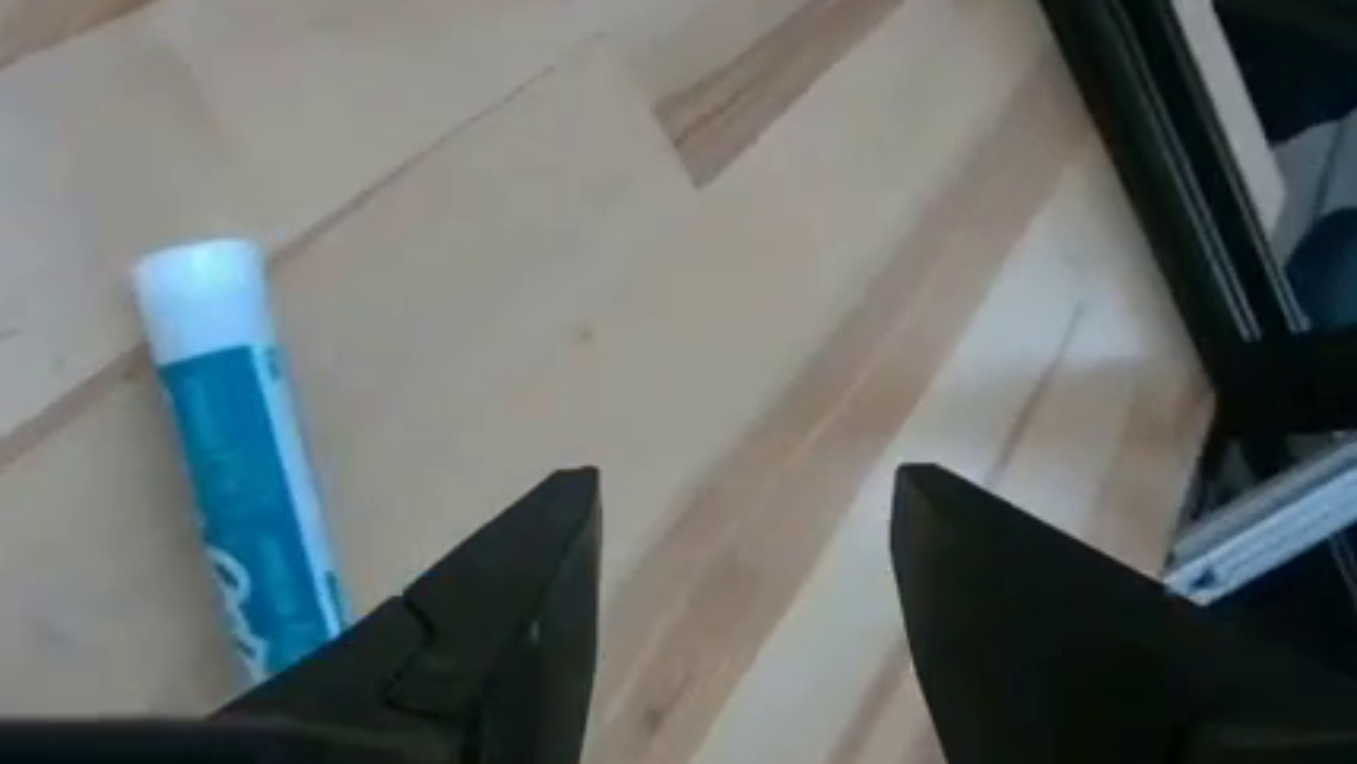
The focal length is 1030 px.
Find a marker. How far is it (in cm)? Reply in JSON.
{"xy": [255, 486], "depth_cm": 15.1}
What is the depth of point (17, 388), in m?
0.147
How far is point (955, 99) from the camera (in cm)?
34.0
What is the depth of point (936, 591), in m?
0.093
